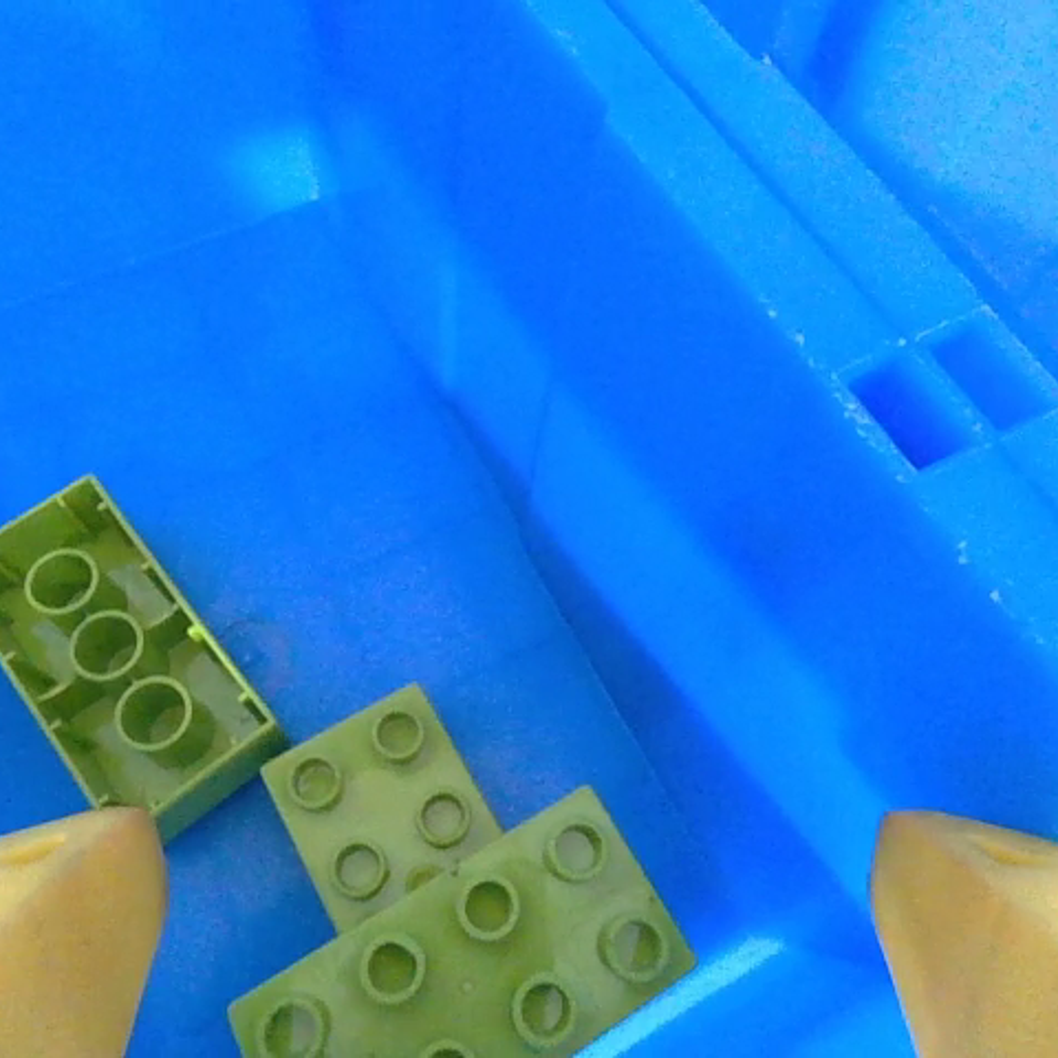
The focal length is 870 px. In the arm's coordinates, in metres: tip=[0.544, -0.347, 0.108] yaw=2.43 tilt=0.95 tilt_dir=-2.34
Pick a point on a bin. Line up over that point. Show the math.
Bin: at (743, 441)
Where the gripper would land: (490, 902)
Error right in the picture ≈ 0.024 m
Error up in the picture ≈ 0.042 m
Picture right, in the arm's axes = (cos(yaw), sin(yaw)) = (cos(2.43), sin(2.43)) = (-0.757, 0.653)
Picture up, in the arm's axes = (-sin(yaw), cos(yaw)) = (-0.653, -0.757)
Move = error right * picture right + error up * picture up = 0.024 * (-0.757, 0.653) + 0.042 * (-0.653, -0.757) = (-0.046, -0.016) m
New position = tip + move = (0.544, -0.347) + (-0.046, -0.016) = (0.498, -0.363) m
Length of the move = sqrt((-0.046)^2 + (-0.016)^2) = 0.049 m
Lined up to begin with (within 0.02 m)? 0.049 >= 0.02, so no
